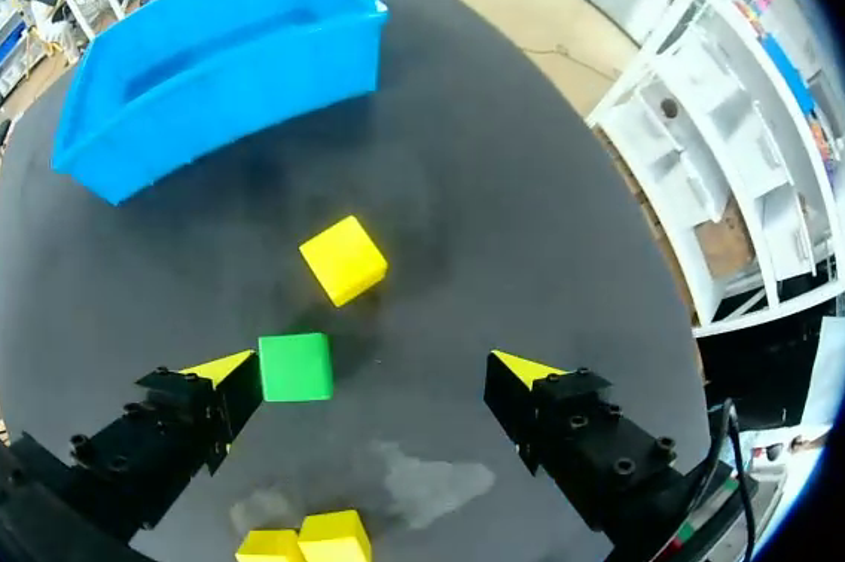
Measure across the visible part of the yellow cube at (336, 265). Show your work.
Physical size ≈ 2.9 cm
Edge pixels: (316, 278), (371, 243)
Size in pixels = sqrt((371 - 316)^2 + (278 - 243)^2) = 65 px
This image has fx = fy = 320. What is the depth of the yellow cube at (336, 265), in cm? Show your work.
Depth = focal length * physical size / size in pixels = 320 * 2.9 / 65 = 14.3 cm
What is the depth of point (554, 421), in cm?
6.1
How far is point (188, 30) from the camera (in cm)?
20.1
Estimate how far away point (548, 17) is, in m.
1.471
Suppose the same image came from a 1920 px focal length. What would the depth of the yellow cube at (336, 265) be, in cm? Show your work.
Depth = focal length * physical size / size in pixels = 1920 * 2.9 / 65 = 85.7 cm
